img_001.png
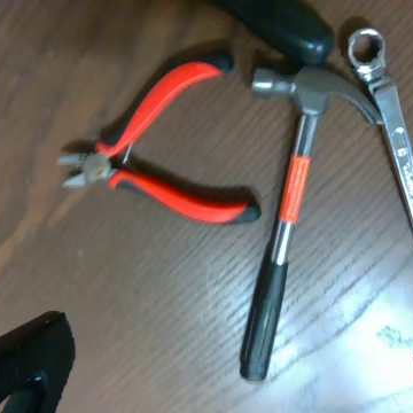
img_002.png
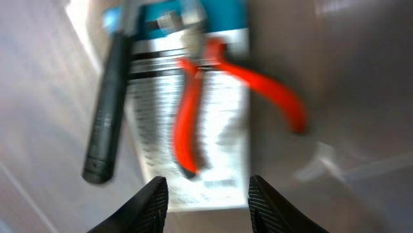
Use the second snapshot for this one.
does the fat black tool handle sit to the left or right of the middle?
left

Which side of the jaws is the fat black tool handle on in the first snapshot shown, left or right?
right

